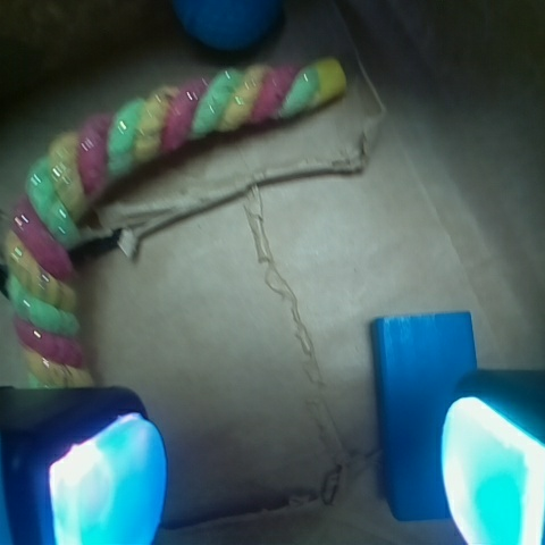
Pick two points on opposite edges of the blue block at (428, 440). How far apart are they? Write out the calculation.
Real size ≈ 6.2 cm
Endpoints: (421, 315), (434, 519)
Size in pixels = √((434 - 421)² + (519 - 315)²) = 204 px
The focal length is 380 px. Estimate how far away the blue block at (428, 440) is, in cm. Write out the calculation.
Depth = focal length · real size / size in pixels = 380 · 6.2 / 204 = 11.5 cm
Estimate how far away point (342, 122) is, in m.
0.137
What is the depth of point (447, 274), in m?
0.132
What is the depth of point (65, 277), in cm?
11.2
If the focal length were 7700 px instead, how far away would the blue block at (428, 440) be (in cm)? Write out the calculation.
Depth = focal length · real size / size in pixels = 7700 · 6.2 / 204 = 234.0 cm
